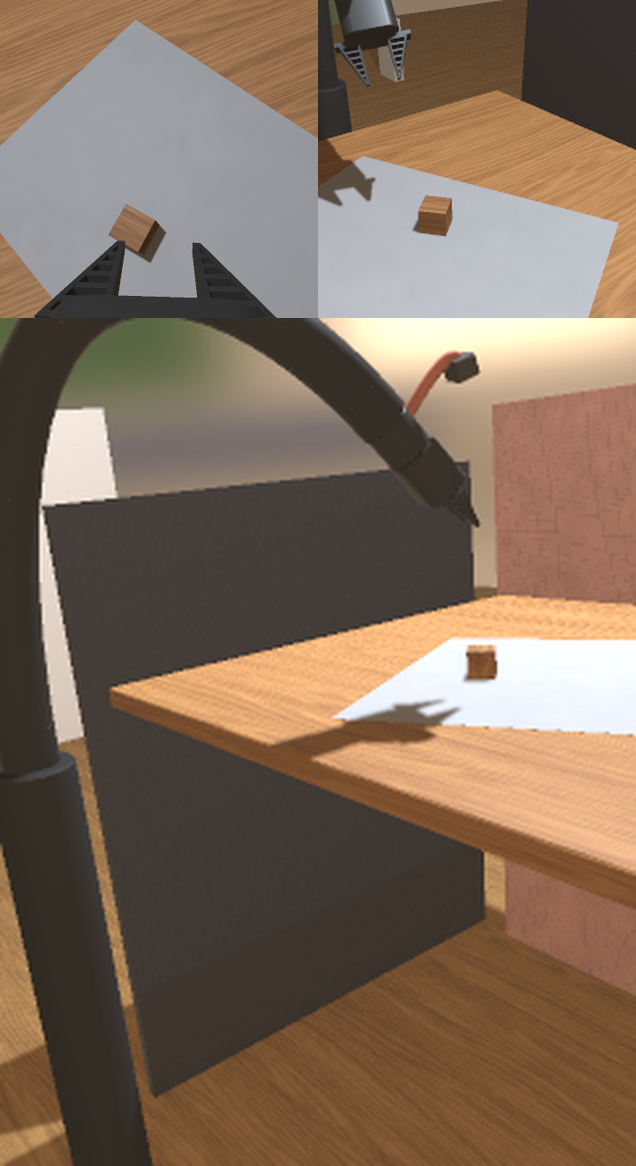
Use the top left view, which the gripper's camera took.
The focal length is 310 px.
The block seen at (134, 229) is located 6.9 in from the end effector's fingertips.
